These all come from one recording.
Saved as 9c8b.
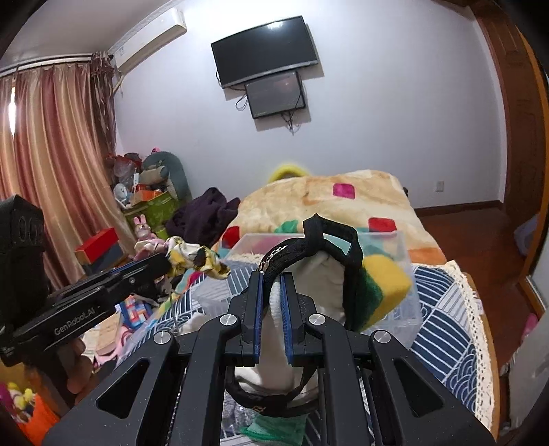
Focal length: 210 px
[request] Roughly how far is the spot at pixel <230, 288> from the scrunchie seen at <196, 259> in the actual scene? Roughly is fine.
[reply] about 194 mm
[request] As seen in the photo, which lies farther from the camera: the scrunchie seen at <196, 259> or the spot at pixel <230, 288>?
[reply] the spot at pixel <230, 288>
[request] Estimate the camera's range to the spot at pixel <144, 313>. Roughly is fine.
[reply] about 637 mm
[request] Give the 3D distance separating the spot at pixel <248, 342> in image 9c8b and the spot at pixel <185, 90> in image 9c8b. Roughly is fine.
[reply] about 1919 mm
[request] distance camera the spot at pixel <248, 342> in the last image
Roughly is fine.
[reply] about 71 mm
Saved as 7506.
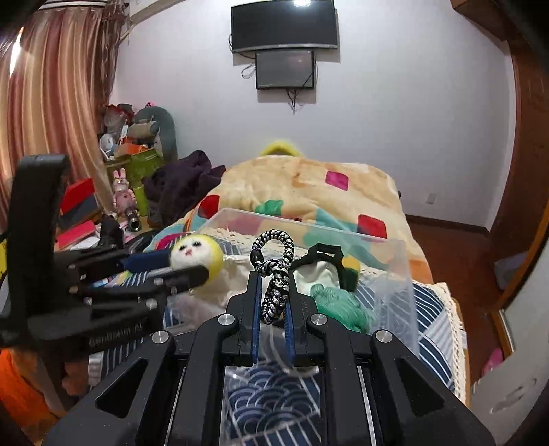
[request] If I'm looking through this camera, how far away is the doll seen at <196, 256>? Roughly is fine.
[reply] about 171 mm
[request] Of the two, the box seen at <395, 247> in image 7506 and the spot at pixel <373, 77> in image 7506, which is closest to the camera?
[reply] the box seen at <395, 247> in image 7506
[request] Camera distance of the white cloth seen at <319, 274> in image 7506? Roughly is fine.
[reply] about 236 mm
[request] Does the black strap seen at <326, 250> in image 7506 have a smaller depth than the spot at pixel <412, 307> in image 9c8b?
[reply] no
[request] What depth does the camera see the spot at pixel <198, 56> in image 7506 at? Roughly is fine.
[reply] about 1175 mm
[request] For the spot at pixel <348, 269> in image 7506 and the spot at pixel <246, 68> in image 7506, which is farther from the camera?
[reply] the spot at pixel <246, 68> in image 7506
